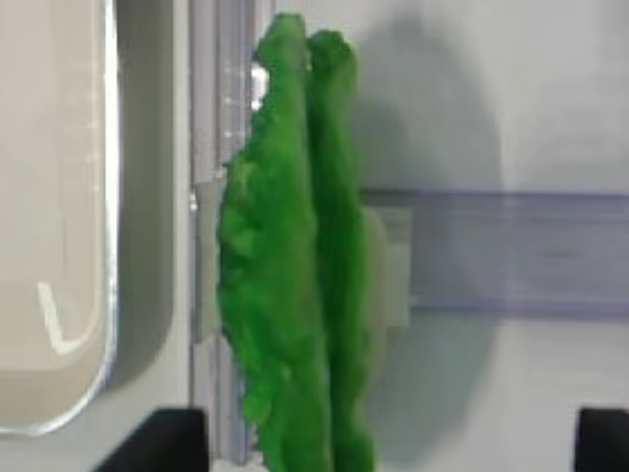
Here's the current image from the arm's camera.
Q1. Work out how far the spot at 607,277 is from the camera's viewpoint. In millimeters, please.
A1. 286 mm

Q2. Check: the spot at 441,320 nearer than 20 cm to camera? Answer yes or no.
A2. No

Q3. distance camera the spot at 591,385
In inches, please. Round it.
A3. 11 in

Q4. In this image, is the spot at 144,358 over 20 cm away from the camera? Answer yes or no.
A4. Yes

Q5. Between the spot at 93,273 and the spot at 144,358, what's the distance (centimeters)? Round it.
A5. 3 cm

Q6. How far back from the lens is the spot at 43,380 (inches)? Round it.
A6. 12 in

